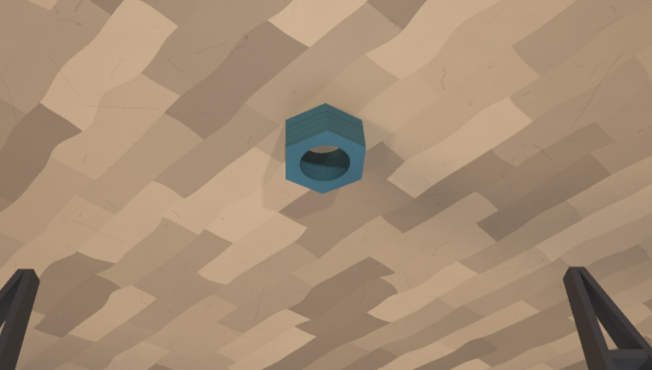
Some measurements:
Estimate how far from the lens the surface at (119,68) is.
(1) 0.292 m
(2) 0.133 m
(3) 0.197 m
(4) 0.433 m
(3) 0.197 m
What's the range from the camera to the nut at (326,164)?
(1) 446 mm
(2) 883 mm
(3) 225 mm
(3) 225 mm
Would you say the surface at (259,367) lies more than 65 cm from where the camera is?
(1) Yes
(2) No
(2) No
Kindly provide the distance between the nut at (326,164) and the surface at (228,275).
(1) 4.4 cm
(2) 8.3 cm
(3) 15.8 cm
(2) 8.3 cm
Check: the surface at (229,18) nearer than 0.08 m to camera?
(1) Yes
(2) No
(2) No
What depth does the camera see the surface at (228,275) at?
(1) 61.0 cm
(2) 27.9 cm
(2) 27.9 cm
